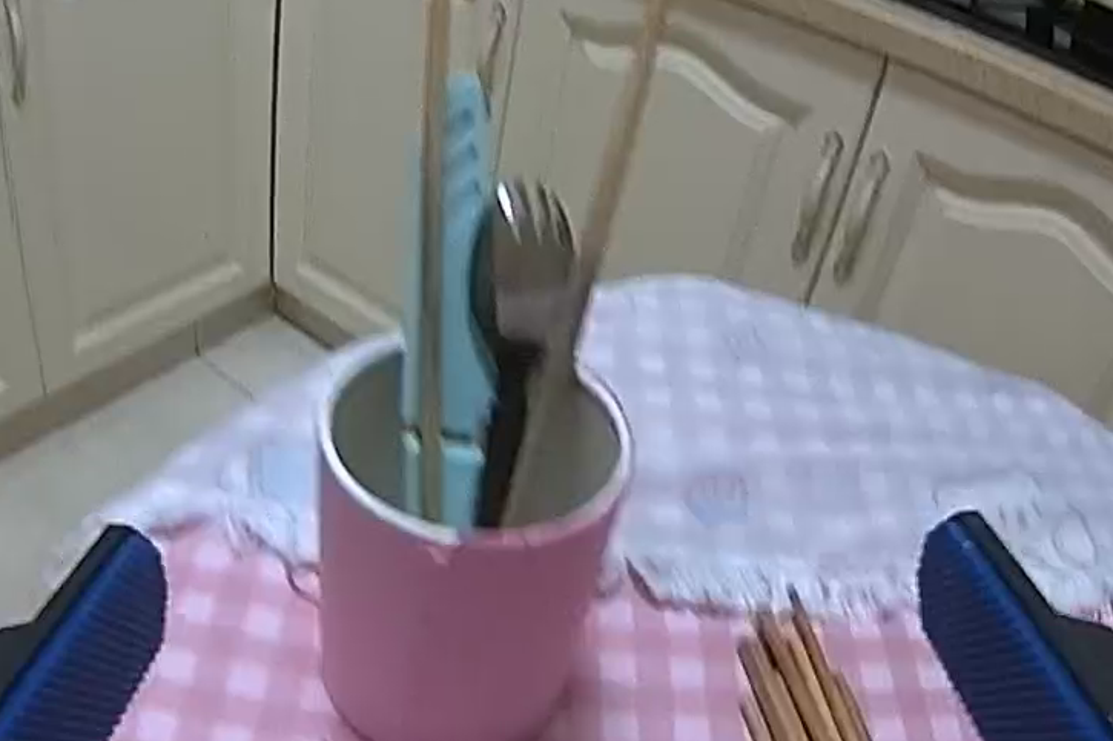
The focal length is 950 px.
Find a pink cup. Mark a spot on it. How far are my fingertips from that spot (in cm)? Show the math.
Where the fingertips would meet: pixel (537, 512), depth ≈ 13.1 cm
Pink cup: pixel (449, 634), depth ≈ 22.0 cm
Ahead = object depth - fingertip depth = 22.0 - 13.1 = 8.9 cm
Right of the fingertips ≈ -2.2 cm
Down from the fingertips ≈ 5.6 cm
Distance = √(ahead² + right² + down²) = √(8.9² + (-2.2)² + 5.6²) = 10.7 cm
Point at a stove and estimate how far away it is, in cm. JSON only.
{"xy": [1029, 11], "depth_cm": 91.7}
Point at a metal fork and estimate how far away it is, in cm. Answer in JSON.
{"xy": [525, 240], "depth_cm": 26.3}
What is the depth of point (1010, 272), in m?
0.798
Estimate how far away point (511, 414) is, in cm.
26.1
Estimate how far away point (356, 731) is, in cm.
26.4
